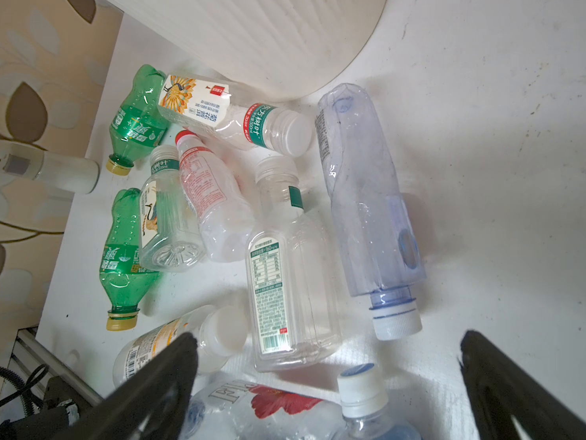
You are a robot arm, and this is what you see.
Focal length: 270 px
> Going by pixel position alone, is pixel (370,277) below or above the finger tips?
Above.
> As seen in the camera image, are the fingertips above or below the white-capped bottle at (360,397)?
Above.
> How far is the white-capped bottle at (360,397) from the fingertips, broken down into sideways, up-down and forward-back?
2.1 centimeters to the right, 9.6 centimeters down and 3.6 centimeters forward.
